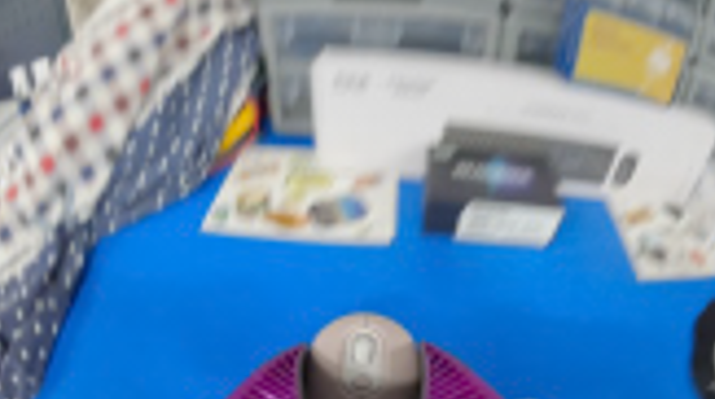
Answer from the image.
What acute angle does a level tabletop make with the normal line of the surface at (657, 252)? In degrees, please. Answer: roughly 90 degrees
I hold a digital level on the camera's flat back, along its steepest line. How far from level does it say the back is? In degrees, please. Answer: roughly 49 degrees
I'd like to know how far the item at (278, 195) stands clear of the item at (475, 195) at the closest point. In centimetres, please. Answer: roughly 3.2cm
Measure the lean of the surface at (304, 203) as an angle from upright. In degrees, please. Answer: roughly 89 degrees
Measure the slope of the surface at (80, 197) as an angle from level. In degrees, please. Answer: roughly 74 degrees
